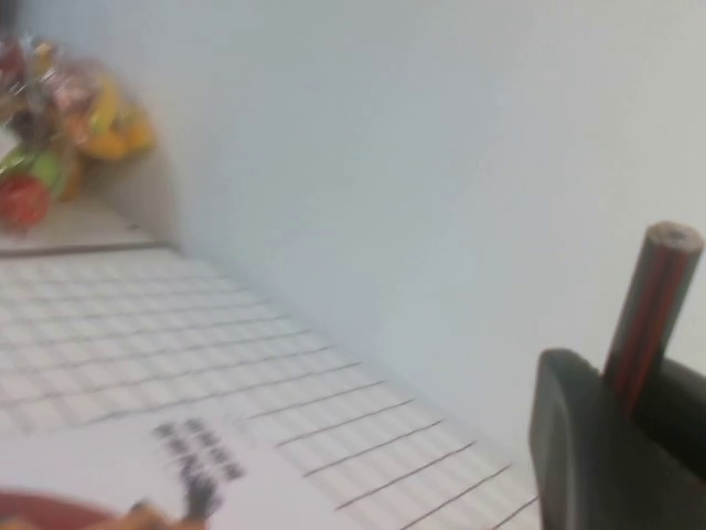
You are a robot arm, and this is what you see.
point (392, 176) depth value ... 86 cm.
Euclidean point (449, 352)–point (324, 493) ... 28 cm.
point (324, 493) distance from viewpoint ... 62 cm.
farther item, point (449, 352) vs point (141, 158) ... Point (141, 158).
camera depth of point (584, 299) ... 72 cm.
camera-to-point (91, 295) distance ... 85 cm.
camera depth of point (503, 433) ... 79 cm.
